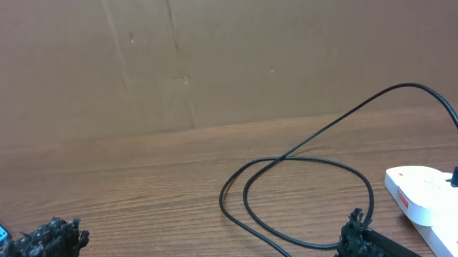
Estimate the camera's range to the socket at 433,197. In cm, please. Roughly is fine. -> About 26 centimetres from the camera.
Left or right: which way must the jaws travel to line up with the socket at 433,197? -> Right, judging by the image.
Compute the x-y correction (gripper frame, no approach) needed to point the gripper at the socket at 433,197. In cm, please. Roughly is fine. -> You'd move 21 centimetres right and 9 centimetres down.
